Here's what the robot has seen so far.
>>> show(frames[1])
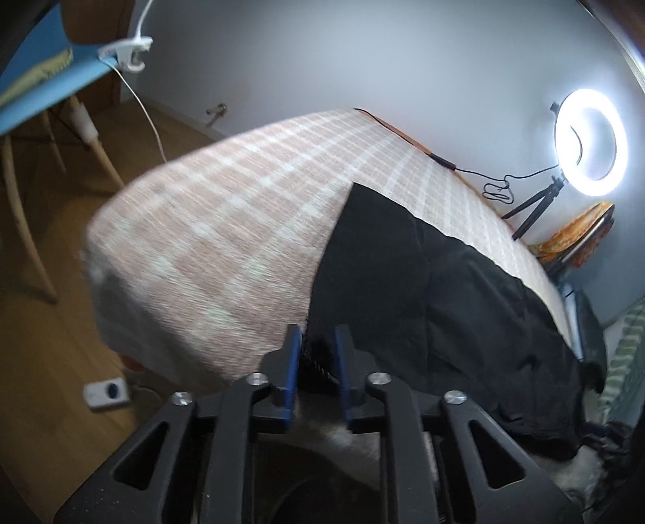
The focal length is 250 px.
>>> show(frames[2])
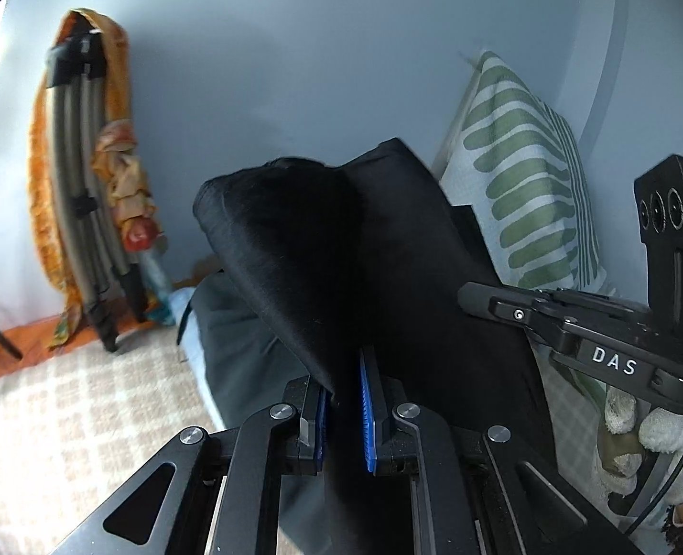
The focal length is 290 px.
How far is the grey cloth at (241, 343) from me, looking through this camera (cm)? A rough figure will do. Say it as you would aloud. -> Twenty-one centimetres.
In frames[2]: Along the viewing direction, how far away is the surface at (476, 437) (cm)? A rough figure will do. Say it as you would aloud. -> Seven centimetres.
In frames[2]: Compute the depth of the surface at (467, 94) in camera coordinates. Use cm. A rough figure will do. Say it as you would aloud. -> Thirty-eight centimetres.
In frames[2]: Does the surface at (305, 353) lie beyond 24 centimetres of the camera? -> Nope.
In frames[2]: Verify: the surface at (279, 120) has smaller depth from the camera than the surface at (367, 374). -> Nope.
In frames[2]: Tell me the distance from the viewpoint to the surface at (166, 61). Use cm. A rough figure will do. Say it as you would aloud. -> Sixteen centimetres.
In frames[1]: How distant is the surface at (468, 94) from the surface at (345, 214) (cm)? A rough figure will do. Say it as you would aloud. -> Forty-nine centimetres.
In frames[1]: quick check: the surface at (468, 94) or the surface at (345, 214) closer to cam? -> The surface at (345, 214).
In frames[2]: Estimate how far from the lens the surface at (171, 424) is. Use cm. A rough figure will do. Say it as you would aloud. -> Nineteen centimetres.
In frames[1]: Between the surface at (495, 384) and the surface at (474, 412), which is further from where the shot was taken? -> The surface at (495, 384).
